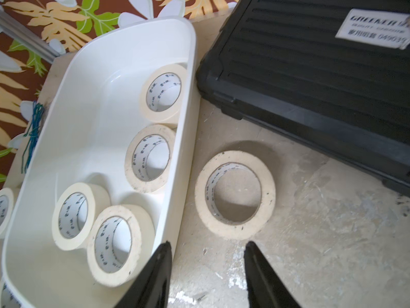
The roll seen at x=234, y=194 and pixel x=50, y=14 are 28.3 in apart.
distance from pixel x=59, y=28 to pixel x=346, y=205 is roughly 33.6 in
From the viewpoint of this photo, the roll seen at x=234, y=194 is 10.9 in away.
Of pixel x=346, y=205 and pixel x=156, y=186, the one in front from the camera's view is pixel x=346, y=205.
